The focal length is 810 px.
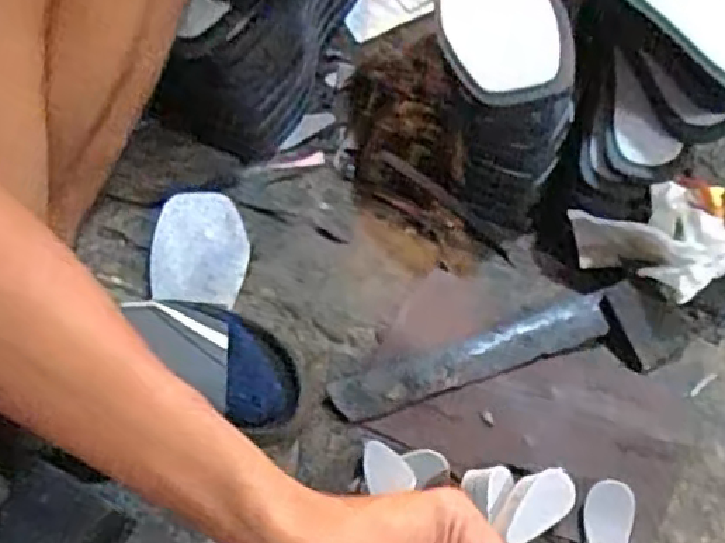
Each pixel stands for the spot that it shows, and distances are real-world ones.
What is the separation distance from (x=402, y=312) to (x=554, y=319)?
12.1 cm

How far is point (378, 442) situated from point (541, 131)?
0.286 m

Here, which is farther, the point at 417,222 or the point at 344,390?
the point at 417,222

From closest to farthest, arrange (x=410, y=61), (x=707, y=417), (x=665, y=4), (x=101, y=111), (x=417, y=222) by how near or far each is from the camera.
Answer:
(x=101, y=111), (x=707, y=417), (x=665, y=4), (x=417, y=222), (x=410, y=61)

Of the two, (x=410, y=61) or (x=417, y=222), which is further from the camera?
(x=410, y=61)

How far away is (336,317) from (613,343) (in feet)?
0.726

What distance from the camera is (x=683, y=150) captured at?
2.100 ft

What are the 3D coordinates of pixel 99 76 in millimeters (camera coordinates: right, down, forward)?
(-130, -93, 452)

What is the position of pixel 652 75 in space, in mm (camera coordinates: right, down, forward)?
(232, -151, 664)

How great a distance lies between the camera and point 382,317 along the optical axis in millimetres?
656

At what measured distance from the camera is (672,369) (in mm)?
620

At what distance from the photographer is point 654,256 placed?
2.154 feet

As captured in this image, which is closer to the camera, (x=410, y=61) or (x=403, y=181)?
(x=403, y=181)

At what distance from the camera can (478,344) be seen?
2.059 ft

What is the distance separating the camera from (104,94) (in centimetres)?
46.2

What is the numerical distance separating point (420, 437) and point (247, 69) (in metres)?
0.364

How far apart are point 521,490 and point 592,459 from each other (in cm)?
6.6

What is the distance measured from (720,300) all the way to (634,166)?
0.446 feet

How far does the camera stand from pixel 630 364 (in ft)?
2.032

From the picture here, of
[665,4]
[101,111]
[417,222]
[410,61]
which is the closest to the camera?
[101,111]

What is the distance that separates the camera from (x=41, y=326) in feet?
1.177

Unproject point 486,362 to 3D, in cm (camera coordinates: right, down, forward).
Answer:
(9.7, 7.2, 61.6)

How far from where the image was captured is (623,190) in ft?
2.193
